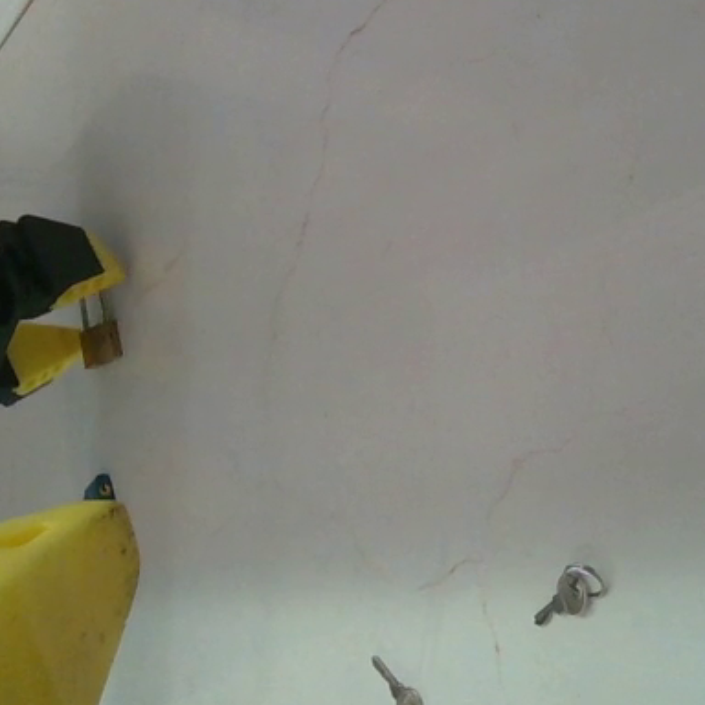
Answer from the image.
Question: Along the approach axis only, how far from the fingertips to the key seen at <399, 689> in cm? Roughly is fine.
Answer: around 14 centimetres

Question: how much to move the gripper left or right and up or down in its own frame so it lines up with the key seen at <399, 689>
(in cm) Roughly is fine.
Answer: left by 3 centimetres, then down by 24 centimetres

